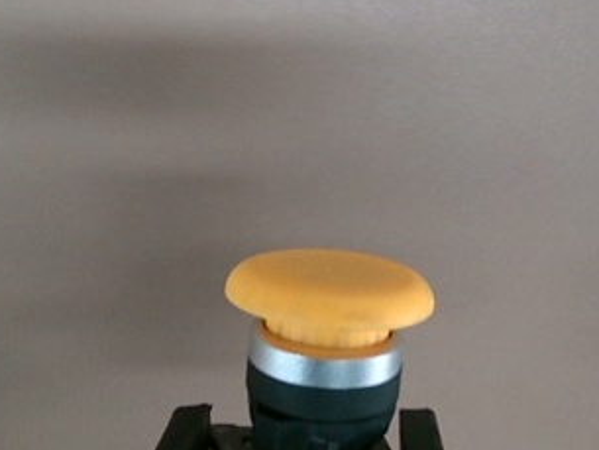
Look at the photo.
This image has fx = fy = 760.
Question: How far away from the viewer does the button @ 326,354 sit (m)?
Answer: 0.140m.

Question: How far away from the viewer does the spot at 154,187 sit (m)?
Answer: 0.301m.

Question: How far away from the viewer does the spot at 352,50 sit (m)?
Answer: 0.288m.

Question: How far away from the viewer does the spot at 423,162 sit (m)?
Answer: 0.301m.

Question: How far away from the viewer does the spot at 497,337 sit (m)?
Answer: 0.322m.

